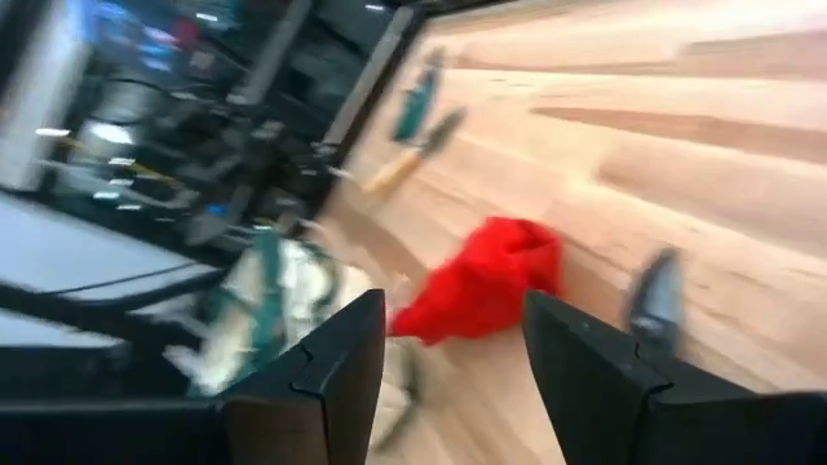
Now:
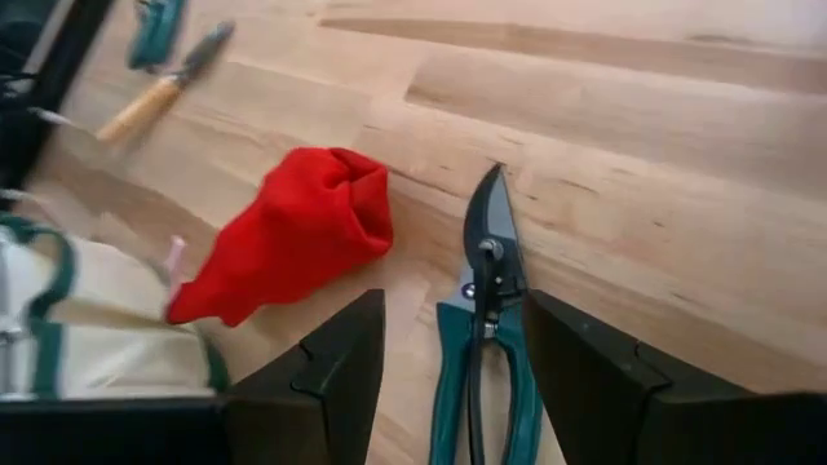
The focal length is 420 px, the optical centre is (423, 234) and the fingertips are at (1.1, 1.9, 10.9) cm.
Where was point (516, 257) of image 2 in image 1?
[672, 339]
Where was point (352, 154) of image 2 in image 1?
[535, 225]
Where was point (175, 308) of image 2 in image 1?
[395, 324]
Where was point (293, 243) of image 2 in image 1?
[478, 292]
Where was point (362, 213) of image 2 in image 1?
[534, 277]
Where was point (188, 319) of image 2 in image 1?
[401, 335]
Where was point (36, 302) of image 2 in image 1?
[317, 302]
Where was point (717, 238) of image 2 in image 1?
out of view
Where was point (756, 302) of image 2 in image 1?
out of view
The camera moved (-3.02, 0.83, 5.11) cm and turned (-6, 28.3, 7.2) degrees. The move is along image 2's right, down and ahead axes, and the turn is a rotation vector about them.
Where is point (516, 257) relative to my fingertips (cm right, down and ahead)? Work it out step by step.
Match in image 1: (672, 339)
Lens distortion: small
Without the rotation = (672, 339) rotated by (6, -28.3, -7.2) degrees = (445, 266)
Parallax in x = 445 − 516 = -71 px
Pixels from centre = 445 − 423 = 22 px
Depth = (focal length × move right − pixels from centre × move ahead) / parallax = (420 × (-3.02) − 22 × 5.11) / (-71) = (-1268.4 − 112.42) / (-71) = -1380.82 / (-71) = 19.4 cm
Right of the camera = (x − centre x) × depth / focal length = (516 − 423) × 19.4 / 420 = 4.3 cm
Down from the camera = (y − centre y) × depth / focal length = (257 − 234) × 19.4 / 420 = 1.1 cm
From the fingertips = (right, down, depth) − fingertips = (4.3, 1.1, 19.4) − (1.1, 1.9, 10.9) = (3.2, -0.8, 8.5) cm
Is that point where the fingertips would close? no
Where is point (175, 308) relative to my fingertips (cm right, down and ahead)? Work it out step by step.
Match in image 1: (395, 324)
Lens distortion: small
Without the rotation = (395, 324) rotated by (6, -28.3, -7.2) degrees = (174, 307)
Parallax in x = 174 − 175 = -1 px, too small to triangulate
Depth ≈ 22.0 cm
Right of the camera = (x − centre x) × depth / focal length = (175 − 423) × 22.0 / 420 = -13.0 cm
Down from the camera = (y − centre y) × depth / focal length = (308 − 234) × 22.0 / 420 = 3.9 cm
From the fingertips = (right, down, depth) − fingertips = (-13.0, 3.9, 22.0) − (1.1, 1.9, 10.9) = (-14.1, 2.0, 11.1) cm
Is that point where the fingertips would close? no
